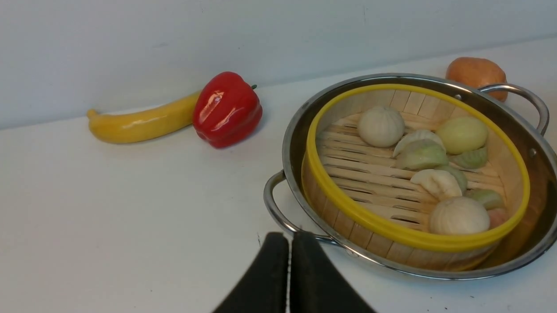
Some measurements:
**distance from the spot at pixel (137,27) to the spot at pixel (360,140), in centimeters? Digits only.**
30.4

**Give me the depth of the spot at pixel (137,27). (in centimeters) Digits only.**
49.8

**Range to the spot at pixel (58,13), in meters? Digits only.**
0.461

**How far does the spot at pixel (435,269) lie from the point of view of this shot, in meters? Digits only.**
0.353

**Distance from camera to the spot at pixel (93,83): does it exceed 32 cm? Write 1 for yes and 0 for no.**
1

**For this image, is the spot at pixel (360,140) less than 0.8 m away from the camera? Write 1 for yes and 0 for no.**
1

